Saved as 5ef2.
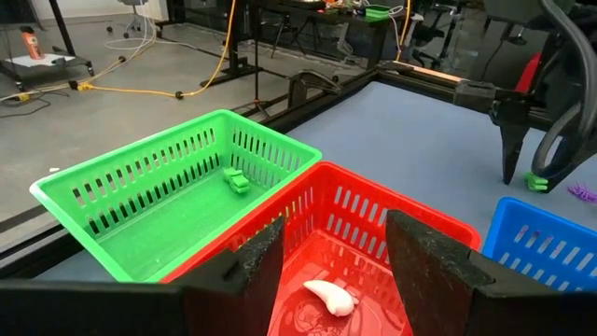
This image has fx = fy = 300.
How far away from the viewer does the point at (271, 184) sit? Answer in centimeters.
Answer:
26.4 cm
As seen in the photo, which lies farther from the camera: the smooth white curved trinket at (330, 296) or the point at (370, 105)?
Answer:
The point at (370, 105)
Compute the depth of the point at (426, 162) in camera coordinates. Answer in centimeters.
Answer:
33.9 cm
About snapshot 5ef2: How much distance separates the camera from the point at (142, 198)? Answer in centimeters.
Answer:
23.2 cm
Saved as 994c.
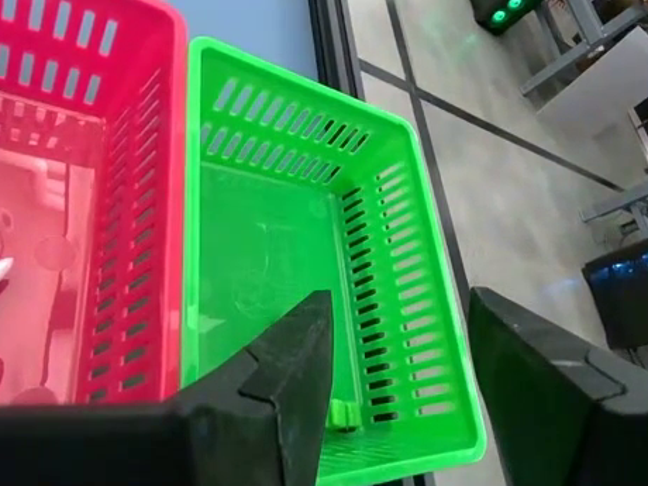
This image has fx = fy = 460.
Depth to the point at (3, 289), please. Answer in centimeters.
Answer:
15.0 cm
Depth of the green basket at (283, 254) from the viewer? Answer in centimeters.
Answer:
21.8 cm
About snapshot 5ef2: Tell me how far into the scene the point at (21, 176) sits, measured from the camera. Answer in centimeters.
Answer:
147.6 cm
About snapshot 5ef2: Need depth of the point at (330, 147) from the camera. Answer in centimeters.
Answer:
35.0 cm
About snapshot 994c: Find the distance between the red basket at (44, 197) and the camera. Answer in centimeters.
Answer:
16.8 cm
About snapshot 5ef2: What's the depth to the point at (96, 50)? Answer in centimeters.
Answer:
310.0 cm
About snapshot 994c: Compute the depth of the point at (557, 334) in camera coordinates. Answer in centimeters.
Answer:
7.7 cm
